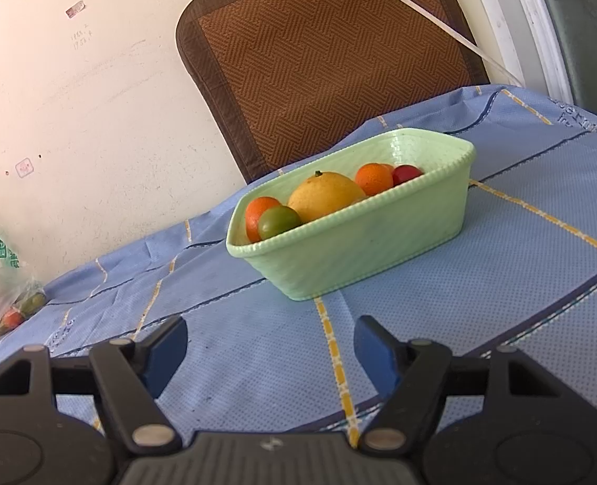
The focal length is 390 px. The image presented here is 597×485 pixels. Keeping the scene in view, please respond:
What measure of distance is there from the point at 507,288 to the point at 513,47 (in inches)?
17.82

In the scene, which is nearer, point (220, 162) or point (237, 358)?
point (237, 358)

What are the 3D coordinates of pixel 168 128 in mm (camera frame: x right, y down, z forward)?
(-177, -156, 500)

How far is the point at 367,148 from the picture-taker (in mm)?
363

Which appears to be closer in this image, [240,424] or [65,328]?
[240,424]

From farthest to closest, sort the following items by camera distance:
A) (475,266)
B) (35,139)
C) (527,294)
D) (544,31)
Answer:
(35,139) > (544,31) > (475,266) > (527,294)

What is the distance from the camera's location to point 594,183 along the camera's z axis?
21.6 centimetres

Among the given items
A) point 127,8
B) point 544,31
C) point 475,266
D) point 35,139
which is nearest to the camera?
point 475,266

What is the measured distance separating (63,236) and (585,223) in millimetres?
653

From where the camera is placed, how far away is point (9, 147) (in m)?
0.483

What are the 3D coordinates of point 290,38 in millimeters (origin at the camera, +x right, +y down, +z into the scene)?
(-7, -256, 447)

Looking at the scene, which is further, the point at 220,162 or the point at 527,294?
the point at 220,162

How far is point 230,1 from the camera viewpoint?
417 mm

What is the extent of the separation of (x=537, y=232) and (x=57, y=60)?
0.604 m

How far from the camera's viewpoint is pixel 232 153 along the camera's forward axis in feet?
1.666

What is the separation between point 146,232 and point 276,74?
11.70 inches

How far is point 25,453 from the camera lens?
1.78 inches

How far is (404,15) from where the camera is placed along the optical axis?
0.448m

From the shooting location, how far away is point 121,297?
1.317 ft

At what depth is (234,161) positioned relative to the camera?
52.6 cm

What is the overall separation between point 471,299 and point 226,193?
1.363 ft

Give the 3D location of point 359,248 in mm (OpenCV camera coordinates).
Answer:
(36, 4, 229)

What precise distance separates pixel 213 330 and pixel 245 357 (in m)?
0.049
